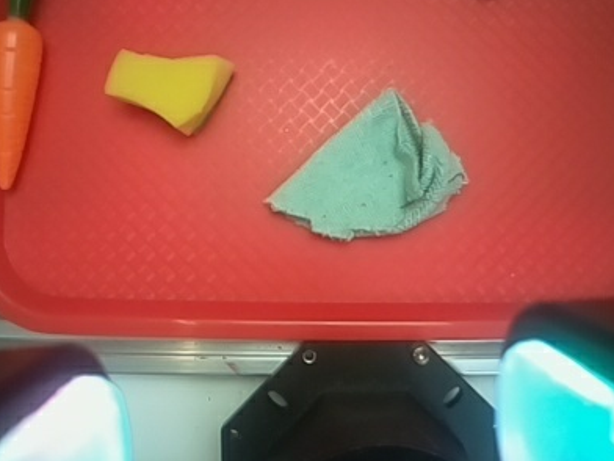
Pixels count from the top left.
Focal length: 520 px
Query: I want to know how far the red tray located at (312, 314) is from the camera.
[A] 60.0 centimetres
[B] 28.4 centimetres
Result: [B] 28.4 centimetres
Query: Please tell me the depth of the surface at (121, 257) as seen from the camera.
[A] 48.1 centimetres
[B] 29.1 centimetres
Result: [B] 29.1 centimetres
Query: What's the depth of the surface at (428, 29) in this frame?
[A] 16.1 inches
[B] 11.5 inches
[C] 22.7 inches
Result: [B] 11.5 inches
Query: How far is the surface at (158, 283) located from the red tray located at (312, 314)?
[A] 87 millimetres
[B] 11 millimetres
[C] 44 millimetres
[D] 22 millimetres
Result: [A] 87 millimetres
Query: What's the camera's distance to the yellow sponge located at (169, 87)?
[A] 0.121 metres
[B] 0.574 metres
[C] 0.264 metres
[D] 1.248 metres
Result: [C] 0.264 metres
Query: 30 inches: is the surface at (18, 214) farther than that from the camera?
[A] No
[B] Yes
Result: [A] No
